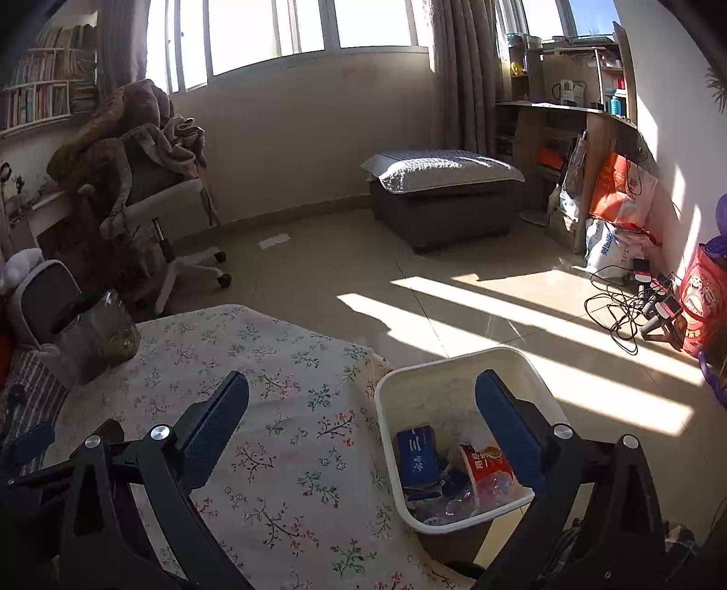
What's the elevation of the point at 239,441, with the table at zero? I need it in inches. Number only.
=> 0.0
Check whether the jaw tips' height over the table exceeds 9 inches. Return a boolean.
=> false
